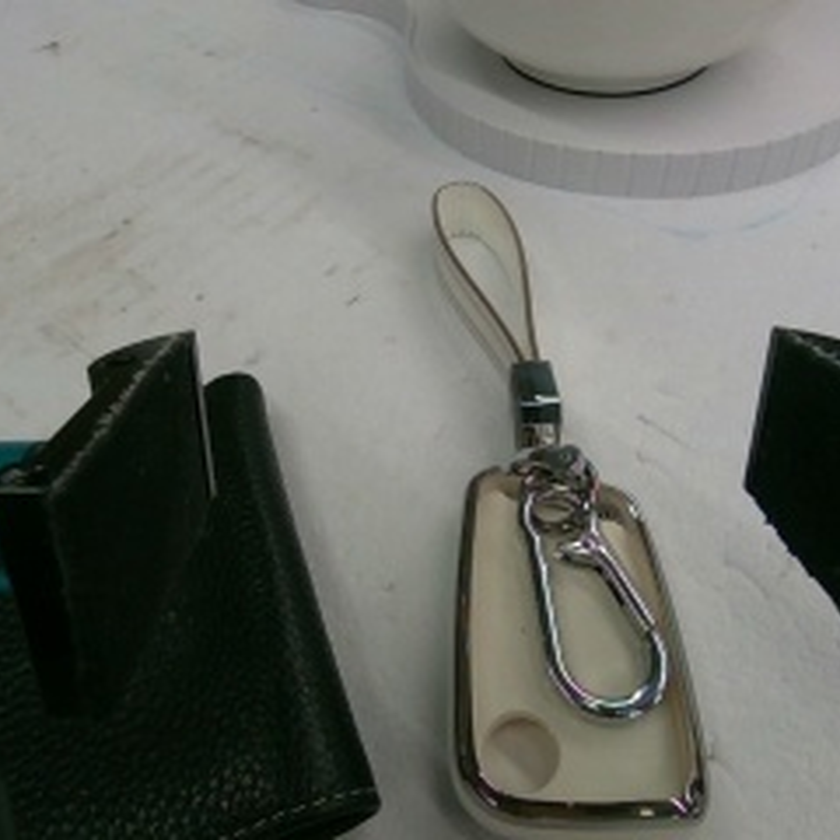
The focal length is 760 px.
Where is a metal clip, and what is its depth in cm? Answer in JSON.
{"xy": [558, 498], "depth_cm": 14.6}
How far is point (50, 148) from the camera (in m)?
0.269
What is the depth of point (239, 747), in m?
0.127
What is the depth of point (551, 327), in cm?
20.0
